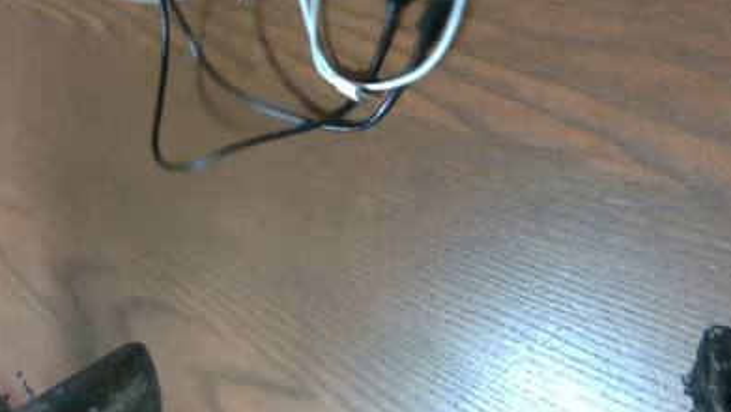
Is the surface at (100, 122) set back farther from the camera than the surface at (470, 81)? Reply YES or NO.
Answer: YES
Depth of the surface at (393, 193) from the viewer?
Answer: about 13.3 in
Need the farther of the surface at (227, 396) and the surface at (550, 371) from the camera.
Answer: the surface at (227, 396)
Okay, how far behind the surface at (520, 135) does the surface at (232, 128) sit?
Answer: about 5.1 in
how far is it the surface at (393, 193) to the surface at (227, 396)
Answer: about 7.8 in
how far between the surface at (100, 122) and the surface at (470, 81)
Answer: about 13.8 in
